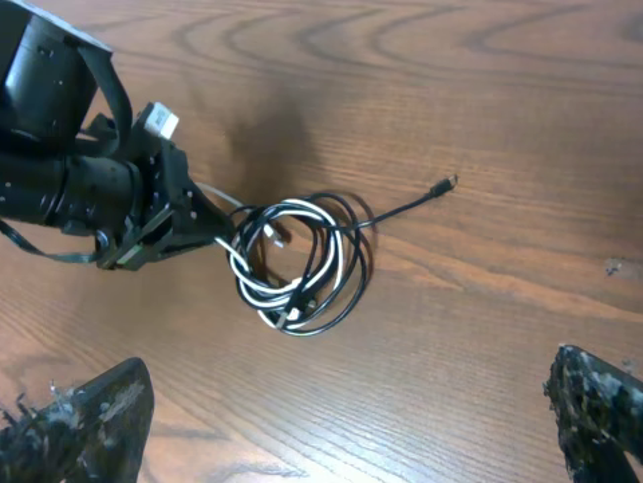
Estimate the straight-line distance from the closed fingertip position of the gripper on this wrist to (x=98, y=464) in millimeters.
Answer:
48

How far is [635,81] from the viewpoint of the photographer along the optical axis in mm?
352

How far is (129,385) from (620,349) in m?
0.33

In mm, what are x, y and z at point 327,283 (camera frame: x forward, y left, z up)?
(403, -6, -39)

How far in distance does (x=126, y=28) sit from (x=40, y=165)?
487 mm

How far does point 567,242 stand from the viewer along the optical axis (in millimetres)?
336

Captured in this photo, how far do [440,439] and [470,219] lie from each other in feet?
0.59

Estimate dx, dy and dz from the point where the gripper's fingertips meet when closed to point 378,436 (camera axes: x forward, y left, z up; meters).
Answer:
(0.252, -0.042, -0.122)

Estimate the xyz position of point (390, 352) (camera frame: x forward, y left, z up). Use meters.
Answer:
(0.363, -0.058, -0.093)

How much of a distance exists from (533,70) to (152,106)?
1.119 ft

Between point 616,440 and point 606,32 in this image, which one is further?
point 606,32

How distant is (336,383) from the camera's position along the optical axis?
14.68 inches

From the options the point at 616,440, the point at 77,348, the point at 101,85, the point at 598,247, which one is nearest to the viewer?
the point at 616,440

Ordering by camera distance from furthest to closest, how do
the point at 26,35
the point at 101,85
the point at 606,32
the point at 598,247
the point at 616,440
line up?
the point at 606,32 → the point at 598,247 → the point at 101,85 → the point at 26,35 → the point at 616,440

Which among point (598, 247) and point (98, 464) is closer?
point (98, 464)

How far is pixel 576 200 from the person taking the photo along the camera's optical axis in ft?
1.12

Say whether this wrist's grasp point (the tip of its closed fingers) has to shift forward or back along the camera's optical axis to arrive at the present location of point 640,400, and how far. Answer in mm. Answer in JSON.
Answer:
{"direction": "back", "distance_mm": 25}

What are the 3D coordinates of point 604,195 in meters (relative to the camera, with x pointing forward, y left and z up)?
(0.335, -0.226, 0.037)

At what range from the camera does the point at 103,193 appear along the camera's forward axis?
0.29 metres

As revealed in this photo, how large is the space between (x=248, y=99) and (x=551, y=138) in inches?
12.98

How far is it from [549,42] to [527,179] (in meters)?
0.14

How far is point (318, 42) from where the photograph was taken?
500 mm

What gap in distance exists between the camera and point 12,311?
1.826 ft

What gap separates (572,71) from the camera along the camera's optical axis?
376 mm

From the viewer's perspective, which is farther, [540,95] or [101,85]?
[540,95]

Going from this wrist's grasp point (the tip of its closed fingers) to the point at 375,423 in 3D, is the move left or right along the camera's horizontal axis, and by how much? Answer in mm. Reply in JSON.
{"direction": "right", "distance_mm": 41}

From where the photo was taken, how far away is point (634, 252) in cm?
31.5
